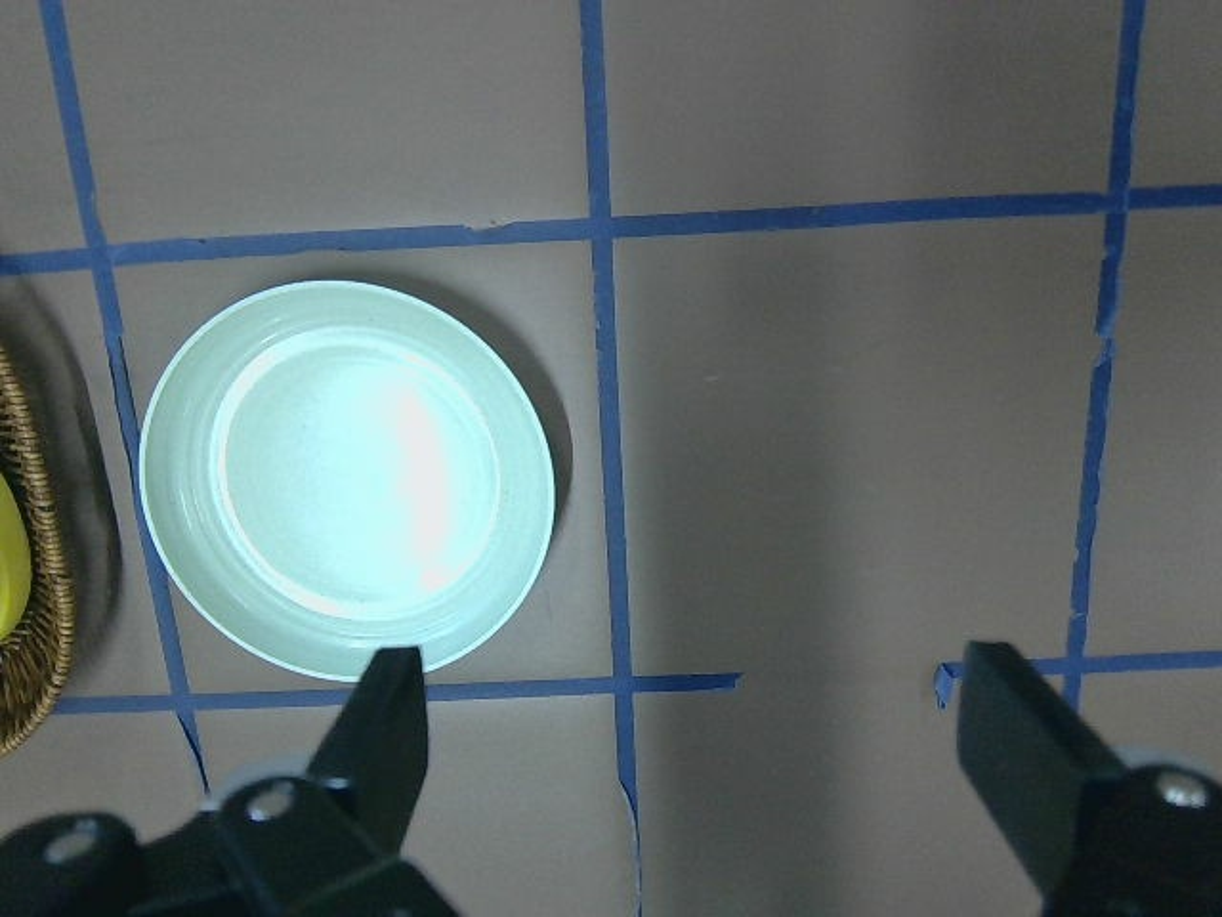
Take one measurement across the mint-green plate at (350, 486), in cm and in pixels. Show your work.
Physical size ~ 19.6 cm
Opposite edges: (144, 506), (547, 450)
Size in the image = sqrt((547 - 144)**2 + (506 - 450)**2) = 407 px
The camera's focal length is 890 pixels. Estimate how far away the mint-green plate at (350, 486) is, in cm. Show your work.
Distance = focal length * physical size / size in the image = 890 * 19.6 / 407 = 42.9 cm
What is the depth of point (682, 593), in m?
0.464
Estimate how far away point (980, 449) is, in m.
0.443
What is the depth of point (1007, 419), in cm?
43.9
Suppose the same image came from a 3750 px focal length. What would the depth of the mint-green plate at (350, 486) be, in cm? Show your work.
Distance = focal length * physical size / size in the image = 3750 * 19.6 / 407 = 180.6 cm
